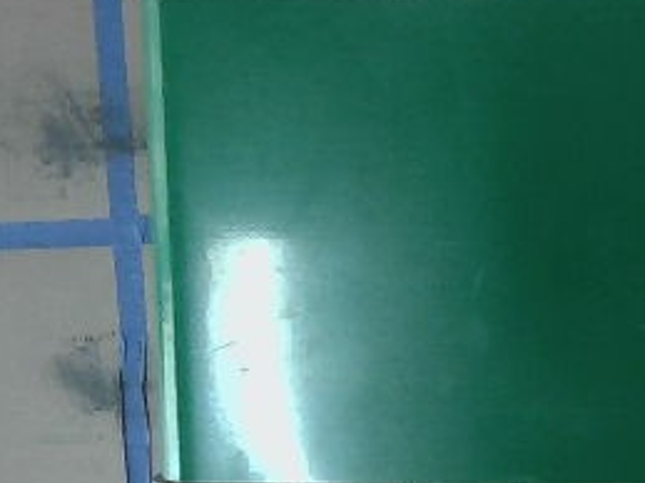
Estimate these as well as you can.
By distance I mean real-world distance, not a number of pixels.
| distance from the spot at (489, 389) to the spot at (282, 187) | 8.8 cm. |
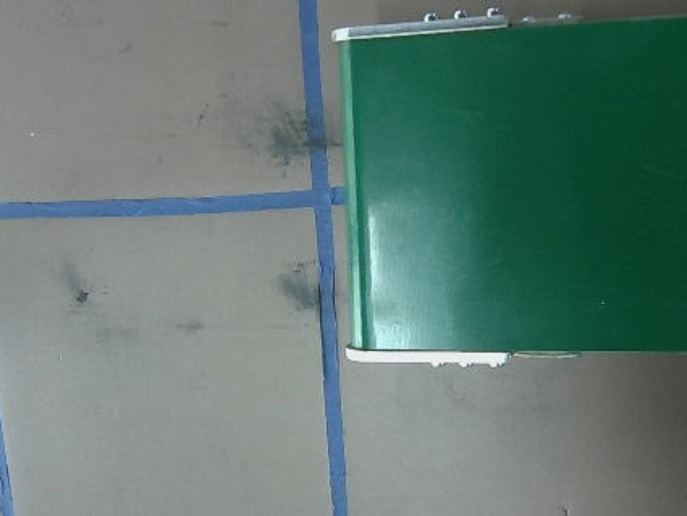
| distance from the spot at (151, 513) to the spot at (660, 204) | 37.2 cm. |
